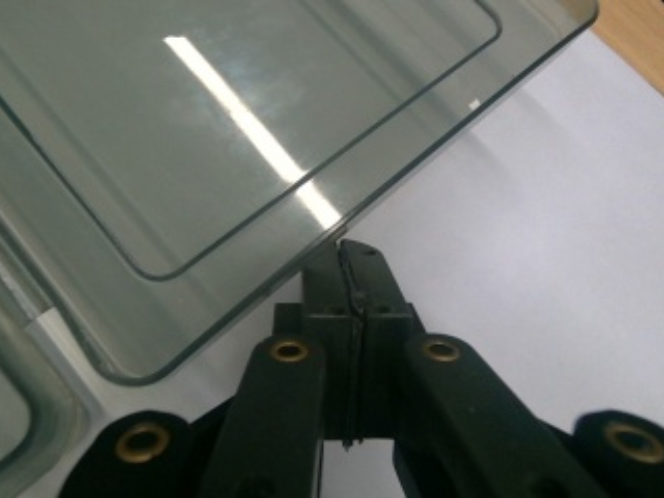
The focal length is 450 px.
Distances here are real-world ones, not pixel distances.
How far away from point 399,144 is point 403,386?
0.240ft

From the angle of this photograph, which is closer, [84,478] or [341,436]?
[84,478]

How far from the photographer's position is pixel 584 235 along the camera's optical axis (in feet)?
0.481

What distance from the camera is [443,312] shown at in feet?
0.392

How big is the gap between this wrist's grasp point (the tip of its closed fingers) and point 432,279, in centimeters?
2.9

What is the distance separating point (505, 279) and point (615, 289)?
3.8cm

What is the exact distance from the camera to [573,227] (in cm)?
14.6

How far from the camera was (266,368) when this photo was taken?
0.067 meters

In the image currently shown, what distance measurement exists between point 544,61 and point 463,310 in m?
0.105

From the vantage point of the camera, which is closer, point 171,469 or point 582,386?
point 171,469

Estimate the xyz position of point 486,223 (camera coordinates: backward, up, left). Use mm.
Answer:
(-137, 8, -45)

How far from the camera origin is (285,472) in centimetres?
4.8

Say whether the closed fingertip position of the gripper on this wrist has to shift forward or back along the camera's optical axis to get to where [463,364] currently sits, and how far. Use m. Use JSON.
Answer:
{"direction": "back", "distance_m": 0.044}

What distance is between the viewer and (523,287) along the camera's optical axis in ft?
0.435

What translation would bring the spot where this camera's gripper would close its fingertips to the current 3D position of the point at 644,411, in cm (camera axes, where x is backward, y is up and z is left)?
(-1.7, -3.8, -8.5)

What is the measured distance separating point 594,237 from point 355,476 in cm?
11.1

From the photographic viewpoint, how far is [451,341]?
0.246ft

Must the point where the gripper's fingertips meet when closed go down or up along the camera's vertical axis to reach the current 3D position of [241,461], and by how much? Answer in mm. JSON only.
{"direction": "down", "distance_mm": 17}

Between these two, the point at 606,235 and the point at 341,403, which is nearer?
the point at 341,403

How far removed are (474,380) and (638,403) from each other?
0.309ft

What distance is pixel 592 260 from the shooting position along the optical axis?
0.144m

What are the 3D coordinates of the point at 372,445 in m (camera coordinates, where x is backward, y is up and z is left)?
(-0.084, -0.036, -0.007)

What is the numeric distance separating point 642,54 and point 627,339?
157 mm

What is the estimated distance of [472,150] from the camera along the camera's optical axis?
0.146 m

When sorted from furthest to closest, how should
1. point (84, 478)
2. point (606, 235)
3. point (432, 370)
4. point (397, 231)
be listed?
1. point (606, 235)
2. point (397, 231)
3. point (432, 370)
4. point (84, 478)

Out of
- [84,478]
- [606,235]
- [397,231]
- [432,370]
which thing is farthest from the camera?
[606,235]

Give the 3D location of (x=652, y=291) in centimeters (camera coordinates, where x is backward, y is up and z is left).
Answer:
(-14.6, -1.3, -9.8)
